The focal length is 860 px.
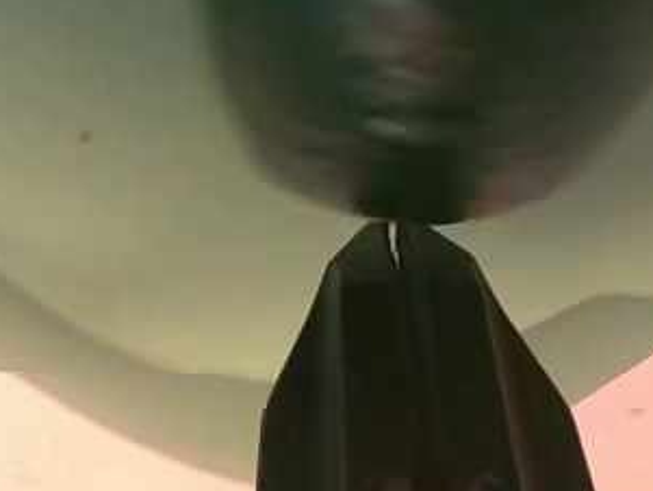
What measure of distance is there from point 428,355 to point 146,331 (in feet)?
0.288

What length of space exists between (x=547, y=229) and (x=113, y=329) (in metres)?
0.089

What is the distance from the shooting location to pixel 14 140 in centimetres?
14.6

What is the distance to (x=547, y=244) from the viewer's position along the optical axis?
17.6 centimetres

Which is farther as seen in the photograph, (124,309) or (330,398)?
(124,309)

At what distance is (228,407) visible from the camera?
0.604 feet

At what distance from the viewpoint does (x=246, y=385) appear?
0.597ft

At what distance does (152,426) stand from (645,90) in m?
0.121

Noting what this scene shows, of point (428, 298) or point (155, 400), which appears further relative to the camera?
point (155, 400)

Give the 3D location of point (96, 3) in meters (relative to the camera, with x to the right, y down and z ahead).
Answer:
(-0.037, -0.039, 0.136)

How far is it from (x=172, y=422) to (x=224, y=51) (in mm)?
83

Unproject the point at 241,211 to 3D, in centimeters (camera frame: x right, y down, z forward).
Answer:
(-1.6, -0.6, 16.1)

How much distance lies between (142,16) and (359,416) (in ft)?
0.266

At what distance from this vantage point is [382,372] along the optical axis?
0.095 meters

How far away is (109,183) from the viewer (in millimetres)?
153

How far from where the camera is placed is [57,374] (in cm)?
17.3

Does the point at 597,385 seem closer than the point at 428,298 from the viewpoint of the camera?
No

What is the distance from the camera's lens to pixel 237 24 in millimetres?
138

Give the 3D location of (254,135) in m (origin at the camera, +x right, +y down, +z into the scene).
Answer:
(-0.013, -0.020, 0.152)

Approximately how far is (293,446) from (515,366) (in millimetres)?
27

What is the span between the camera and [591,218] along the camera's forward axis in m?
0.175
